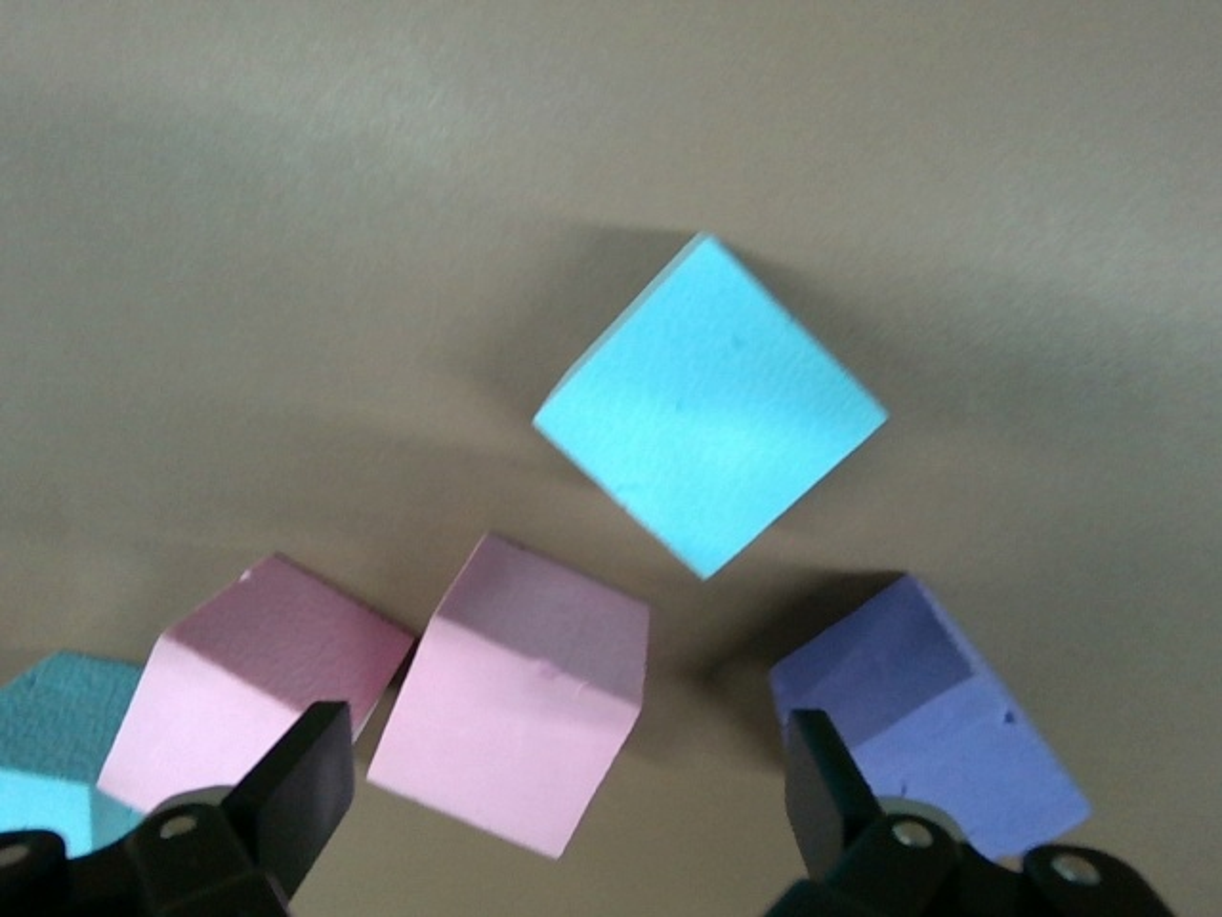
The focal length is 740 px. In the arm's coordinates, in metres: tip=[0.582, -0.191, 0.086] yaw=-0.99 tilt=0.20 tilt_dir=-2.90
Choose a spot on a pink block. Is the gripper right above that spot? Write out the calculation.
Pink block: pixel (516, 711)
Spot straight below the gripper: (604, 572)
Gap right in the picture ≈ -0.019 m
Gap up in the picture ≈ -0.015 m
Picture right, in the arm's axes = (cos(yaw), sin(yaw)) = (cos(-0.99), sin(-0.99)) = (0.549, -0.836)
Picture up, in the arm's axes = (-sin(yaw), cos(yaw)) = (0.836, 0.549)
Move = gap right × picture right + gap up × picture up = -0.019 × (0.549, -0.836) + (-0.015) × (0.836, 0.549) = (-0.023, 0.008) m
Target = tip + move = (0.582, -0.191) + (-0.023, 0.008) = (0.559, -0.183) m
Length of the move = √((-0.023)² + 0.008²) = 0.024 m
Lined up (within 0.02 m)? 0.024 ≥ 0.02, so no
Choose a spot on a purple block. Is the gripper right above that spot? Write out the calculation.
Purple block: pixel (930, 725)
Spot straight below the gripper: (604, 572)
Gap right in the picture ≈ 0.093 m
Gap up in the picture ≈ -0.018 m
Picture right, in the arm's axes = (cos(yaw), sin(yaw)) = (cos(-0.99), sin(-0.99)) = (0.549, -0.836)
Picture up, in the arm's axes = (-sin(yaw), cos(yaw)) = (0.836, 0.549)
Move = gap right × picture right + gap up × picture up = 0.093 × (0.549, -0.836) + (-0.018) × (0.836, 0.549) = (0.036, -0.088) m
Target = tip + move = (0.582, -0.191) + (0.036, -0.088) = (0.618, -0.279) m
Length of the move = √(0.036² + (-0.088)²) = 0.095 m
Lined up (within 0.02 m)? 0.095 ≥ 0.02, so no
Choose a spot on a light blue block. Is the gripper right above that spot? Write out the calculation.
Light blue block: pixel (707, 411)
Spot straight below the gripper: (604, 572)
Gap right in the picture ≈ 0.031 m
Gap up in the picture ≈ 0.069 m
Picture right, in the arm's axes = (cos(yaw), sin(yaw)) = (cos(-0.99), sin(-0.99)) = (0.549, -0.836)
Picture up, in the arm's axes = (-sin(yaw), cos(yaw)) = (0.836, 0.549)
Move = gap right × picture right + gap up × picture up = 0.031 × (0.549, -0.836) + 0.069 × (0.836, 0.549) = (0.075, 0.012) m
Target = tip + move = (0.582, -0.191) + (0.075, 0.012) = (0.657, -0.179) m
Length of the move = √(0.075² + 0.012²) = 0.076 m
Lined up (within 0.02 m)? 0.076 ≥ 0.02, so no
